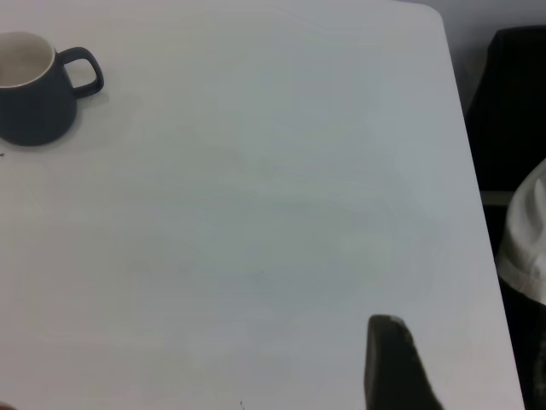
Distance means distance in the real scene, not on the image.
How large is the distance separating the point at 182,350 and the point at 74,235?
0.158 meters

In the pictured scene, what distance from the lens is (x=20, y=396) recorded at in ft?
1.403

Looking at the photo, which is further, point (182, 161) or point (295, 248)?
point (182, 161)

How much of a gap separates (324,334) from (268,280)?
7.3cm

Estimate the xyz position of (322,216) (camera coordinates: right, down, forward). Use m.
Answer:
(0.056, 0.007, 0.542)

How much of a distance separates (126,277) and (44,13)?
15.14 inches

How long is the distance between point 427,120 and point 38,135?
437mm

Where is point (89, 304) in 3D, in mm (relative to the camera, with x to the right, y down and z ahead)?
(-162, 86, 472)

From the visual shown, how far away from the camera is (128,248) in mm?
504

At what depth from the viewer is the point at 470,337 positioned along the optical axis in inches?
19.20

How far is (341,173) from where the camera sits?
572 millimetres

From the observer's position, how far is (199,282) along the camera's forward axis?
19.39 inches

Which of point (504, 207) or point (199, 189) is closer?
point (199, 189)

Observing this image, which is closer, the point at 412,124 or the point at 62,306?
the point at 62,306

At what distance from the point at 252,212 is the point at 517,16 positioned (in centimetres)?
50.7

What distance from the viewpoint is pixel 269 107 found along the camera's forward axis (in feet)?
2.012

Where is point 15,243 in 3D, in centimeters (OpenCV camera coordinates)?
(-24.0, 3.2, 49.7)

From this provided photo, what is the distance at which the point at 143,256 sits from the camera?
50.1 cm

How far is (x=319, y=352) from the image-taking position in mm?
468

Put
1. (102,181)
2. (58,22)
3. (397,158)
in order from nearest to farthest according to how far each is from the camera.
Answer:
(102,181) < (397,158) < (58,22)

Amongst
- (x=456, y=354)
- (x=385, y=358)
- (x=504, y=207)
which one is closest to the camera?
(x=385, y=358)

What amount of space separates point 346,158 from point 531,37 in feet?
1.214

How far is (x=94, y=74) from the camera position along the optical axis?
0.612 m
